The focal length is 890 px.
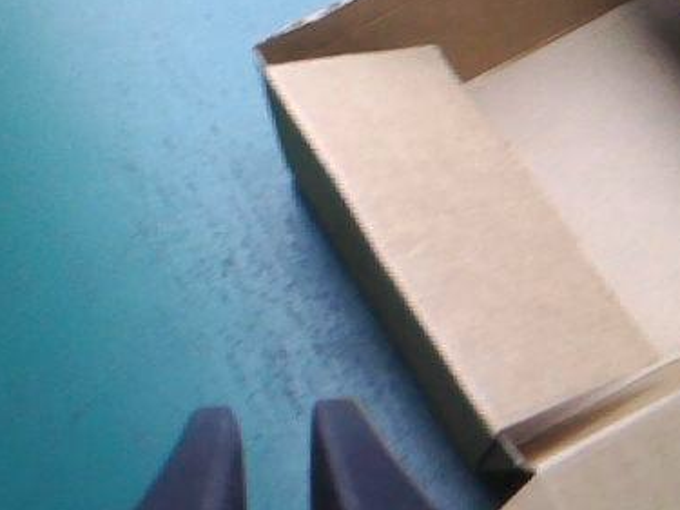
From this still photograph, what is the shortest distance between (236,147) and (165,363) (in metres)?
0.126

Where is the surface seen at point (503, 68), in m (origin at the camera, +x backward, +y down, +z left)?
(-0.488, -0.100, -0.087)

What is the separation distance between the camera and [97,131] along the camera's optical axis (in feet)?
1.634

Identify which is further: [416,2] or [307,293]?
[307,293]

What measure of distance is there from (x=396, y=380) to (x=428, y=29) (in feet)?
0.543

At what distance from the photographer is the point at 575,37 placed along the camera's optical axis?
49.2 cm

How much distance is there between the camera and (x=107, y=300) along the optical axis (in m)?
0.460

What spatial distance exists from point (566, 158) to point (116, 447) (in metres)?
0.267

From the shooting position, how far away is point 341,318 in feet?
1.469

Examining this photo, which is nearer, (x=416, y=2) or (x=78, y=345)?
(x=416, y=2)

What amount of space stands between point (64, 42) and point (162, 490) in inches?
18.88

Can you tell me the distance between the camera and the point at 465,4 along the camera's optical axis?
41.4 cm

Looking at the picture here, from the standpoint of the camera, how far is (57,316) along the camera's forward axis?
458 millimetres

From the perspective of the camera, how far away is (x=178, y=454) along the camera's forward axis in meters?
0.100

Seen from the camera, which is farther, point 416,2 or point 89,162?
point 89,162

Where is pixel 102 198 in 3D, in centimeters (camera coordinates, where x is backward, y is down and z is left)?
(-48.2, -3.1, 13.0)

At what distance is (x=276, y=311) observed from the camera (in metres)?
0.451

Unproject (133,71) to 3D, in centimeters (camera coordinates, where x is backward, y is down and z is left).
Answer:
(-51.2, -10.7, 12.0)

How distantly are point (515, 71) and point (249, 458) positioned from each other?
0.246 meters

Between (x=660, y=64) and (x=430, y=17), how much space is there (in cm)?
14.6

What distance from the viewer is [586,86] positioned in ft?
1.580
